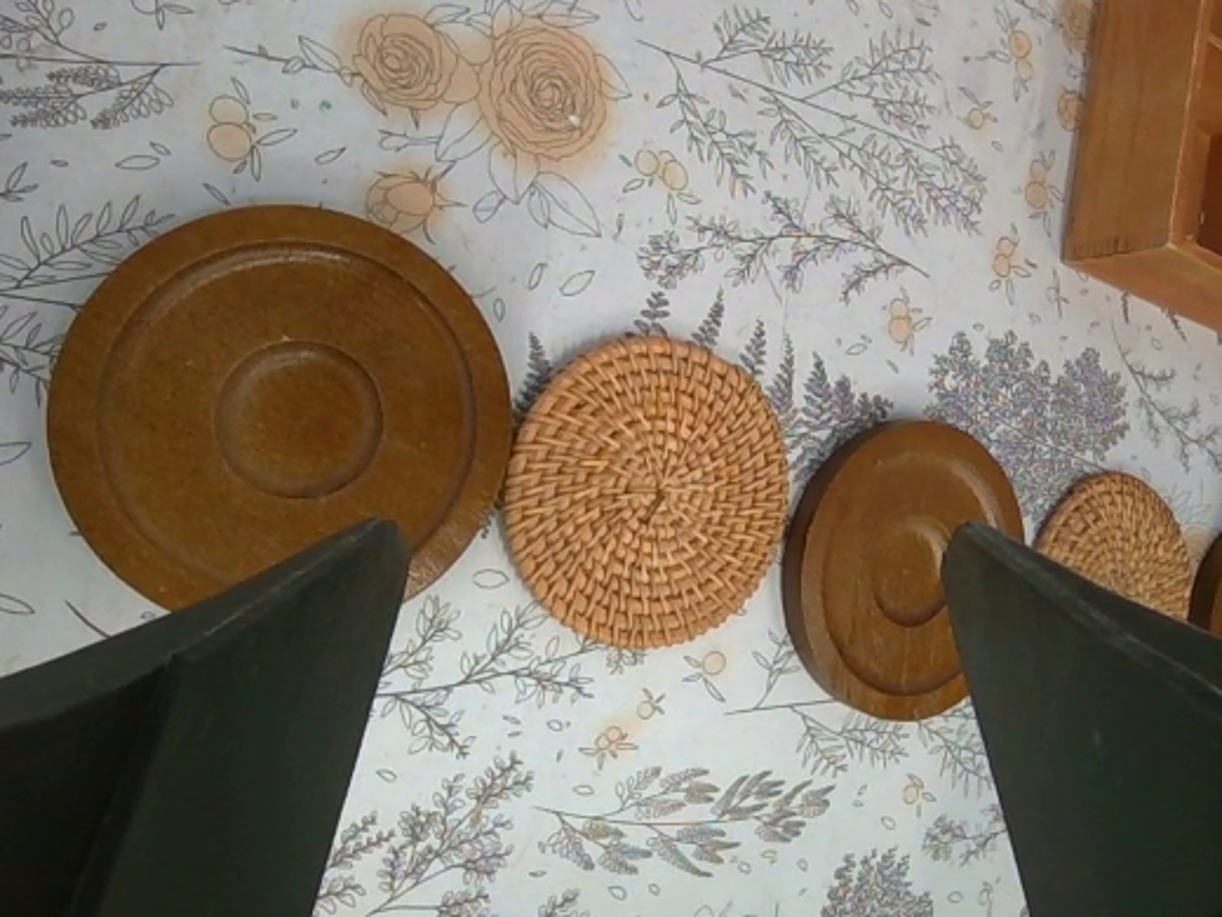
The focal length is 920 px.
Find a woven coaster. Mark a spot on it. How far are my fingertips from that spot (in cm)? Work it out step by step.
Where the fingertips would meet: pixel (671, 538), depth ≈ 14.9 cm
Woven coaster: pixel (649, 459), depth ≈ 28.4 cm
Ahead = object depth − fingertip depth = 28.4 − 14.9 = 13.5 cm
Right of the fingertips ≈ -1.0 cm
Down from the fingertips ≈ -0.8 cm
Distance = √(ahead² + right² + down²) = √(13.5² + (-1.0)² + (-0.8)²) = 13.6 cm
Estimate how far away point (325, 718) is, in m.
0.118
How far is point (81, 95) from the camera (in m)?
0.216
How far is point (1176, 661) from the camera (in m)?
0.088
